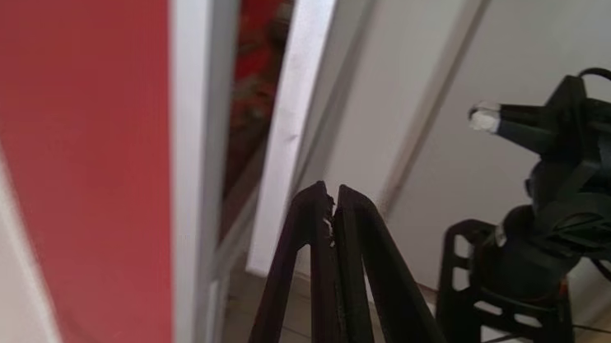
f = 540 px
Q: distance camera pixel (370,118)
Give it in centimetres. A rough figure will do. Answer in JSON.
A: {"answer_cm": 106}
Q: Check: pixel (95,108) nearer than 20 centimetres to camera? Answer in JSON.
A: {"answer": false}
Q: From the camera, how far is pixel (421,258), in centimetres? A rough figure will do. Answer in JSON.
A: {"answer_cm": 127}
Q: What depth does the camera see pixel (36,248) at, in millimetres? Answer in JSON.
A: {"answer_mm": 473}
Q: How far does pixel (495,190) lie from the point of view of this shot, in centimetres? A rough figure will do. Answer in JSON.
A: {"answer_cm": 110}
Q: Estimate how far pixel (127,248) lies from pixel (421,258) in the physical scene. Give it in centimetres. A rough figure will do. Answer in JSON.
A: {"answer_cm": 96}
